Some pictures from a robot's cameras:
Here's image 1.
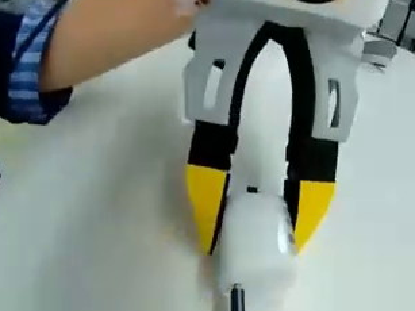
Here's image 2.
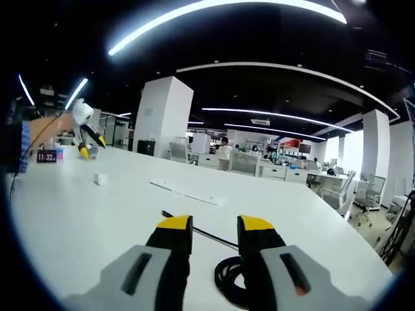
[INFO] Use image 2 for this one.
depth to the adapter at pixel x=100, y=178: 0.37 m.
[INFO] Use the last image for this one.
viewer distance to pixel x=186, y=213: 0.32 m.
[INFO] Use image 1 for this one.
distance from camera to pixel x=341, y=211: 0.20 m.
